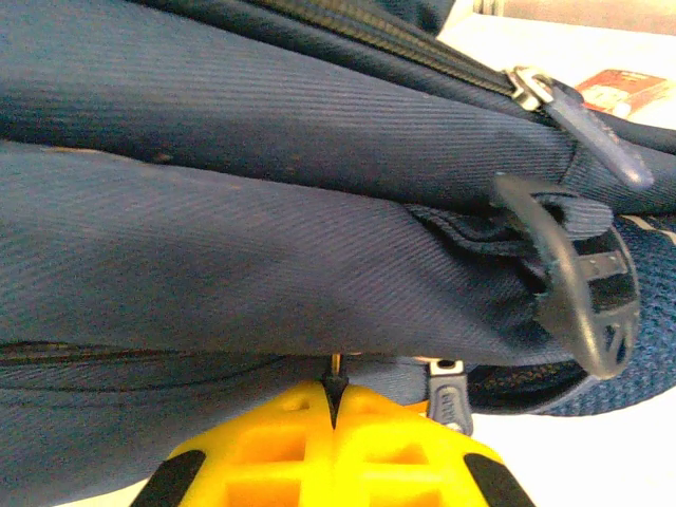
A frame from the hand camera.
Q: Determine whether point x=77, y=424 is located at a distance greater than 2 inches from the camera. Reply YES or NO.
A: YES
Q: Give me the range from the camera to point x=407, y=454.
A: Approximately 2.8 inches.
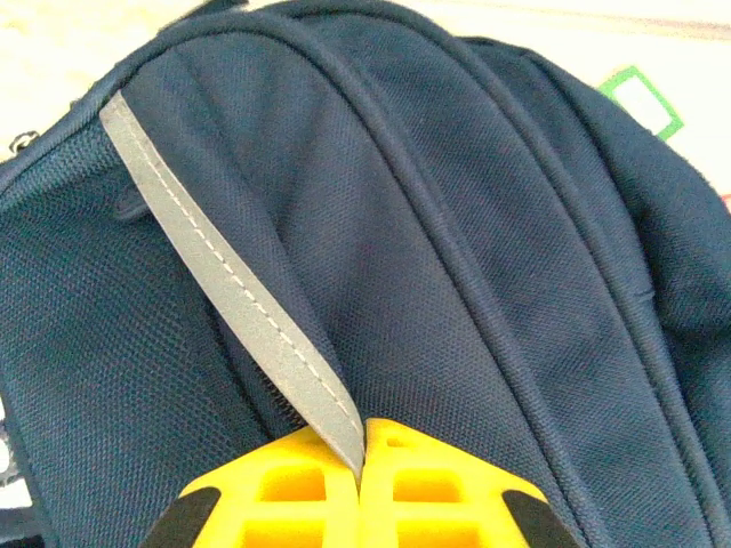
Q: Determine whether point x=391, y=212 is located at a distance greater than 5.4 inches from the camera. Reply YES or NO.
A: NO
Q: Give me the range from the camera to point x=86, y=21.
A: Approximately 15.4 inches.
